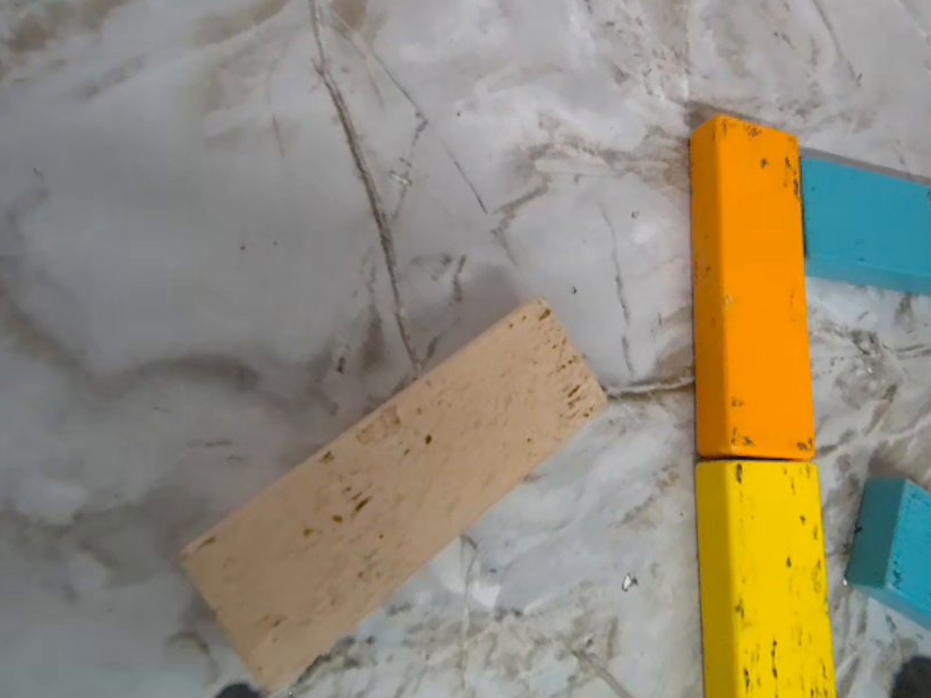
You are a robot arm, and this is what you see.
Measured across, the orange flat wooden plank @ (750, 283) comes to 3.1 centimetres.
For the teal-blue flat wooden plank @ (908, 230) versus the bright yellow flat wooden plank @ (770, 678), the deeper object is the teal-blue flat wooden plank.
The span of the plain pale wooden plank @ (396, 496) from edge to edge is 3.0 centimetres.
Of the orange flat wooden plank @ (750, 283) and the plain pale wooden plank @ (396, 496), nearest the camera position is the plain pale wooden plank.
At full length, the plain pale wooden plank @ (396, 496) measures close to 8.8 centimetres.
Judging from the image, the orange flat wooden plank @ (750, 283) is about 8.7 centimetres long.
